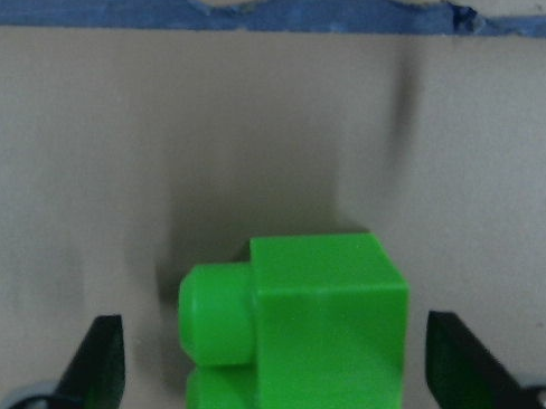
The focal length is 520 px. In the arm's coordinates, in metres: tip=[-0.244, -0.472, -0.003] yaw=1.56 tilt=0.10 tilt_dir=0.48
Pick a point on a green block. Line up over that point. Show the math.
Green block: at (294, 327)
Going straight down, the gripper lands at: (272, 327)
Gap right in the image ≈ 0.002 m
Gap up in the image ≈ 0.018 m
Image right, in the arm's axes = (cos(yaw), sin(yaw)) = (cos(1.56), sin(1.56)) = (0.011, 1.000)
Image up, in the arm's axes = (-sin(yaw), cos(yaw)) = (-1.000, 0.011)
Move = gap right × image right + gap up × image up = 0.002 × (0.011, 1.000) + 0.018 × (-1.000, 0.011) = (-0.018, 0.002) m
New position = tip + move = (-0.244, -0.472) + (-0.018, 0.002) = (-0.262, -0.470) m
Distance to move = √((-0.018)² + 0.002²) = 0.018 m
Already lined up (within 0.02 m)? 0.018 < 0.02, so yes
